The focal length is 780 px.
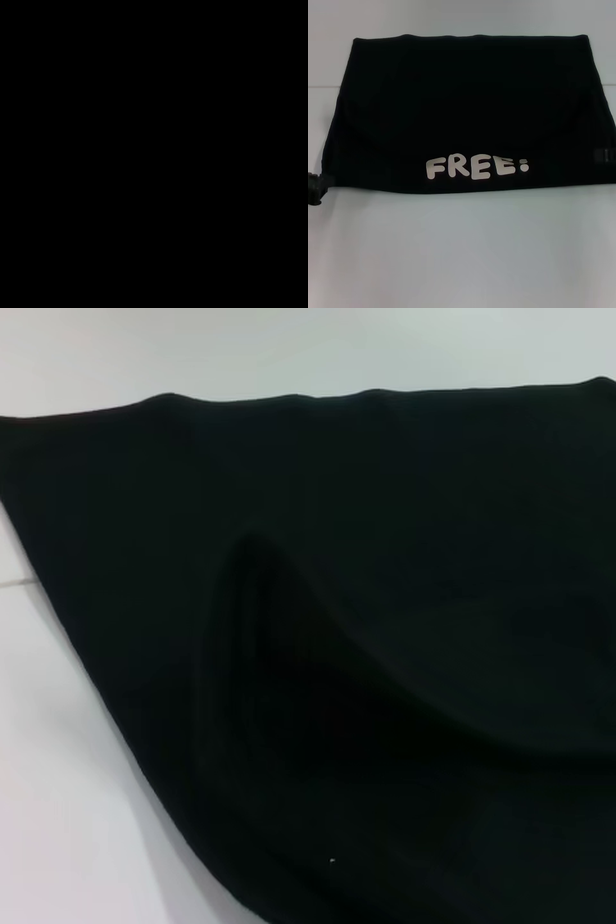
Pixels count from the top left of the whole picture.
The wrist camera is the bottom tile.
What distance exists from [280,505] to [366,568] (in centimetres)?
6.9

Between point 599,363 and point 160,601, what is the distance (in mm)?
595

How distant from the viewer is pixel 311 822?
261 millimetres

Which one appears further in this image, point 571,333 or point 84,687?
point 571,333

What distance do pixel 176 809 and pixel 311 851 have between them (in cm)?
4.7

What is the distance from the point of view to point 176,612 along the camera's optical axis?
0.342 m

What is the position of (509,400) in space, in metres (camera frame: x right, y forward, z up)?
(0.161, 0.627, 0.174)

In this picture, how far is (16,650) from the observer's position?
311 mm

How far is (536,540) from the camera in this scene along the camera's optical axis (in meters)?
0.446

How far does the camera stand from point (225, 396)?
55.2 centimetres

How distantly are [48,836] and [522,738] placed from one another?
177mm

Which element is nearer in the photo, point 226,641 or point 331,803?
point 331,803

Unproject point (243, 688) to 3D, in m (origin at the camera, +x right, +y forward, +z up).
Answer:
(-0.026, 0.309, -0.029)

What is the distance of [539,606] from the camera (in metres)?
0.388

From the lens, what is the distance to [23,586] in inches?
13.59

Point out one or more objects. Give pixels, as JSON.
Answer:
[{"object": "soft raised ridge", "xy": [315, 630]}]

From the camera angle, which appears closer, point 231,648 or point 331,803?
point 331,803

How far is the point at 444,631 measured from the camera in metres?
0.359
